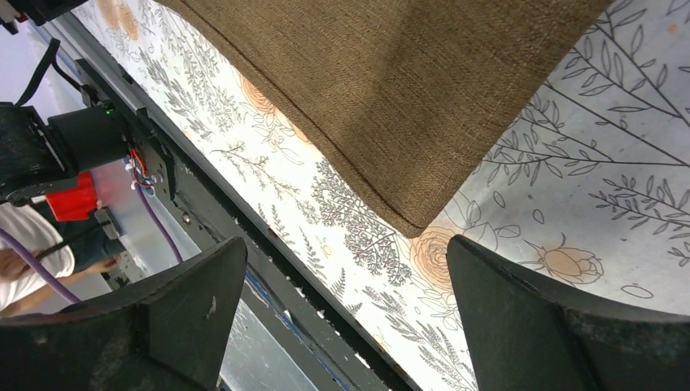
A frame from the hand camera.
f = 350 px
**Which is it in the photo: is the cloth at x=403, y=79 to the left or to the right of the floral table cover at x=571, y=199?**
left

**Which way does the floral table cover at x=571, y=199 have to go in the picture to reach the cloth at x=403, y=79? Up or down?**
up

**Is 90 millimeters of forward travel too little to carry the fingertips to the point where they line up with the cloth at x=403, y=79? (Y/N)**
N

